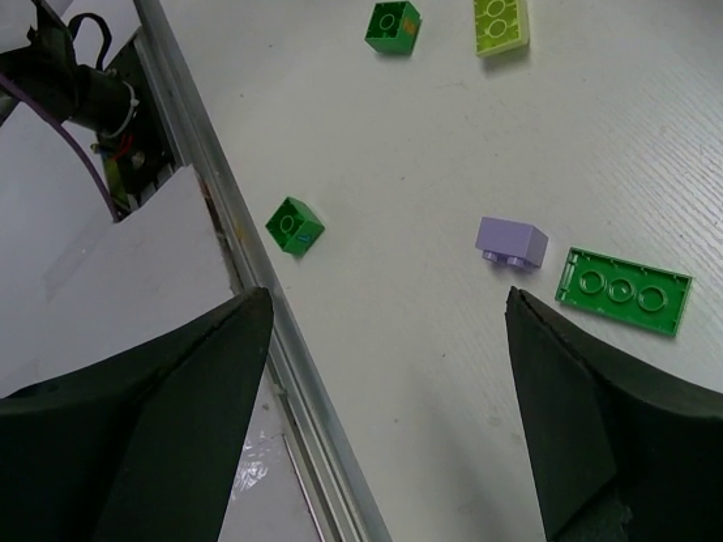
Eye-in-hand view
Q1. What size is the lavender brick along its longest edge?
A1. ~4.2 centimeters

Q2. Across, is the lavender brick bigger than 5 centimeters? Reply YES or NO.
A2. NO

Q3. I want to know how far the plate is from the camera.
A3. ~27.4 centimeters

